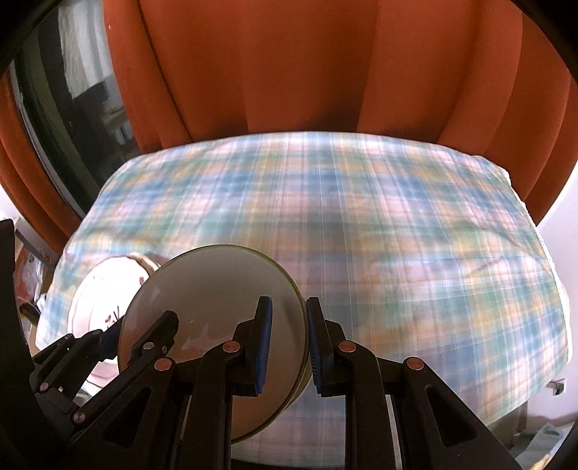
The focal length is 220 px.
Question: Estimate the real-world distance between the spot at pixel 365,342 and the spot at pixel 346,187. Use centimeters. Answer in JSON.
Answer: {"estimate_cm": 25.6}

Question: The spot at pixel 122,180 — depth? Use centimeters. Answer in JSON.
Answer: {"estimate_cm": 45.3}

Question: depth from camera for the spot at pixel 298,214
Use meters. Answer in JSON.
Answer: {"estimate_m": 0.337}

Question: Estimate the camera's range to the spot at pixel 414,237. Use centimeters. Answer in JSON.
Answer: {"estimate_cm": 30.0}

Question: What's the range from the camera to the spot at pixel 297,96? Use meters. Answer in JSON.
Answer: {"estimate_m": 0.414}

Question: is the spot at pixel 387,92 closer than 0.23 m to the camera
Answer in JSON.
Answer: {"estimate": false}

